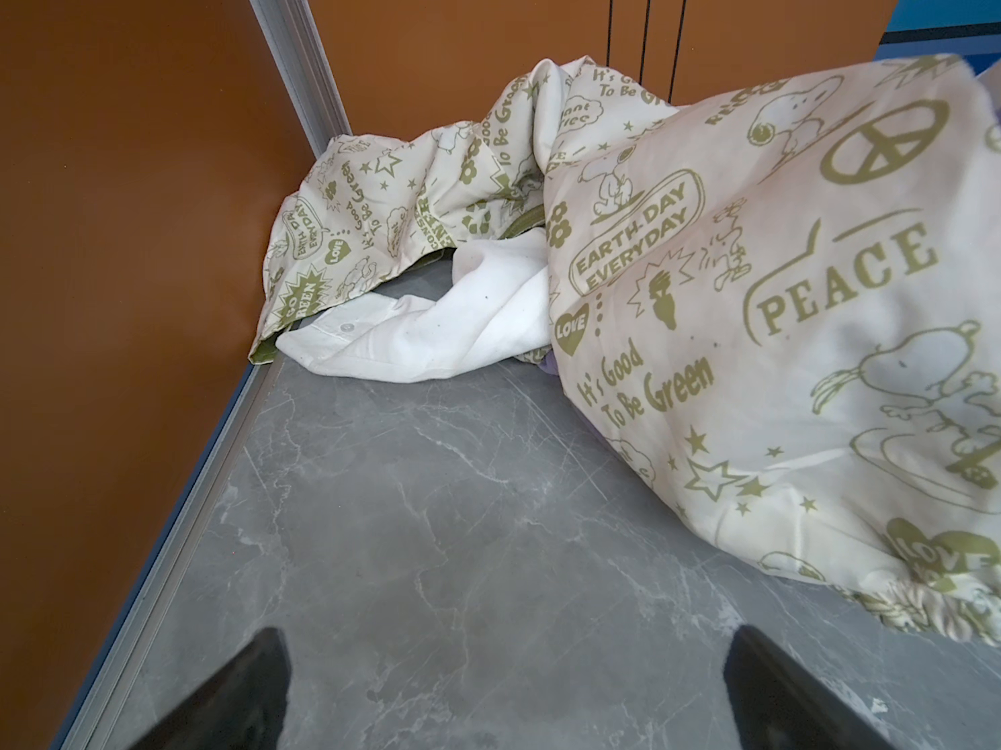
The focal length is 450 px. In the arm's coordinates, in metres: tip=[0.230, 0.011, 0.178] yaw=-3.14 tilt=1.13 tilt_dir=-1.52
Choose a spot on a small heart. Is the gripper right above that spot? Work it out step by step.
Small heart: at (569, 328)
Spot straight below the gripper: (542, 722)
Error right in the image ≈ 0.025 m
Error up in the image ≈ 0.158 m
Image right, in the arm's axes = (cos(yaw), sin(yaw)) = (cos(-3.14), sin(-3.14)) = (-1.000, -0.002)
Image up, in the arm's axes = (-sin(yaw), cos(yaw)) = (0.002, -1.000)
Move = error right × image right + error up × image up = 0.025 × (-1.000, -0.002) + 0.158 × (0.002, -1.000) = (-0.025, -0.158) m
New position = tip + move = (0.230, 0.011) + (-0.025, -0.158) = (0.205, -0.147) m
Distance to move = √((-0.025)² + (-0.158)²) = 0.160 m
Lined up (within 0.02 m)? 0.160 ≥ 0.02, so no
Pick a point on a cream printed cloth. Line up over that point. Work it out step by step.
Cream printed cloth: at (806, 350)
Spot straight below the gripper: (542, 722)
Error right in the image ≈ 0.101 m
Error up in the image ≈ 0.089 m
Image right, in the arm's axes = (cos(yaw), sin(yaw)) = (cos(-3.14), sin(-3.14)) = (-1.000, -0.002)
Image up, in the arm's axes = (-sin(yaw), cos(yaw)) = (0.002, -1.000)
Move = error right × image right + error up × image up = 0.101 × (-1.000, -0.002) + 0.089 × (0.002, -1.000) = (-0.101, -0.089) m
New position = tip + move = (0.230, 0.011) + (-0.101, -0.089) = (0.129, -0.078) m
Distance to move = √((-0.101)² + (-0.089)²) = 0.135 m
Lined up before moving (within 0.02 m)? 0.135 ≥ 0.02, so no
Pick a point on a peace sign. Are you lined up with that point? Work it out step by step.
Peace sign: at (887, 146)
Spot straight below the gripper: (542, 722)
Error right in the image ≈ 0.122 m
Error up in the image ≈ 0.127 m
Image right, in the arm's axes = (cos(yaw), sin(yaw)) = (cos(-3.14), sin(-3.14)) = (-1.000, -0.002)
Image up, in the arm's axes = (-sin(yaw), cos(yaw)) = (0.002, -1.000)
Move = error right × image right + error up × image up = 0.122 × (-1.000, -0.002) + 0.127 × (0.002, -1.000) = (-0.122, -0.127) m
New position = tip + move = (0.230, 0.011) + (-0.122, -0.127) = (0.108, -0.116) m
Distance to move = √((-0.122)² + (-0.127)²) = 0.176 m
Lined up (within 0.02 m)? 0.176 ≥ 0.02, so no
